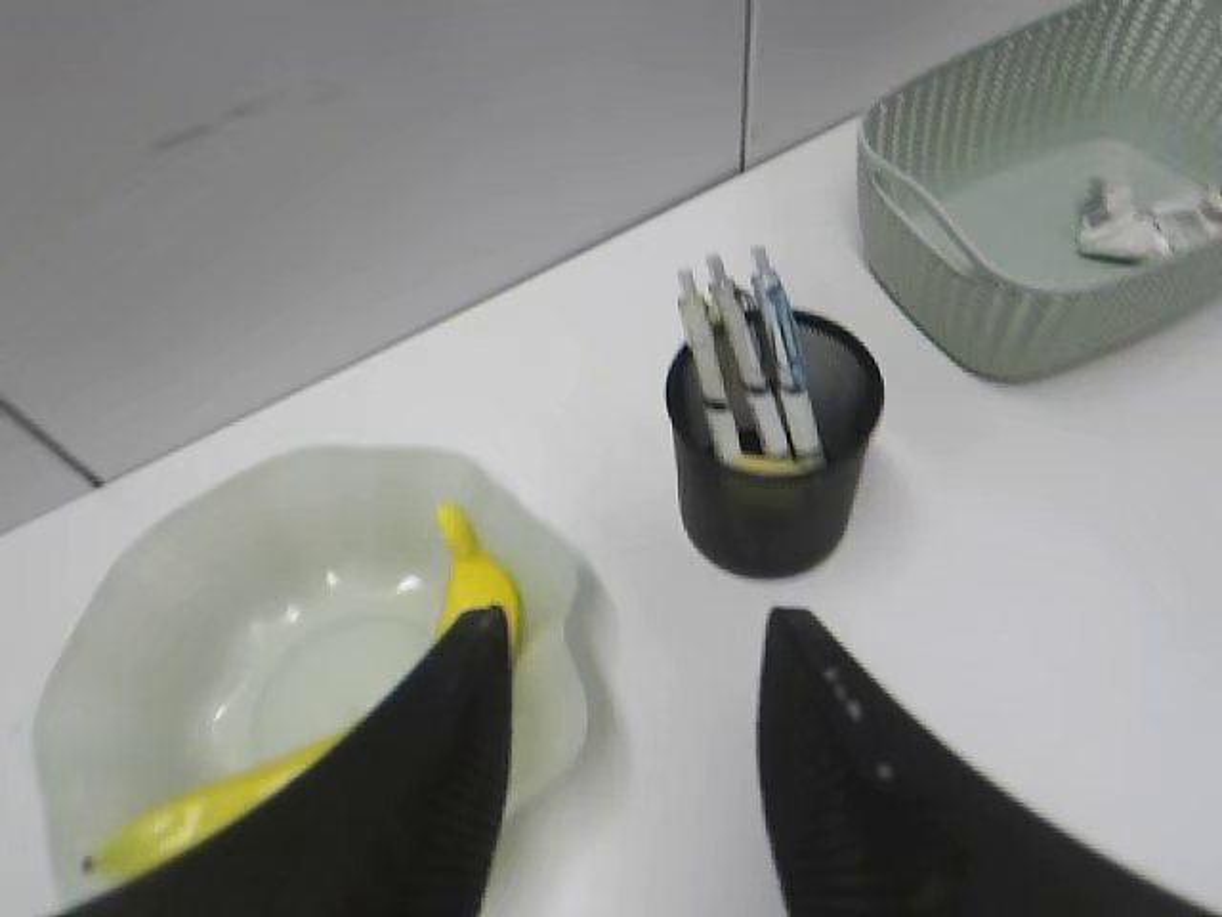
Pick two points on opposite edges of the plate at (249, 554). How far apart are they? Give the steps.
Actual span ≈ 21.0 cm
Edges: (39, 707), (578, 596)
Apparent span = √((578 - 39)² + (707 - 596)²) = 550 px
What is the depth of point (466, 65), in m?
0.40
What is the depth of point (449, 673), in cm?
9.7
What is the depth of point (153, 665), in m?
0.39
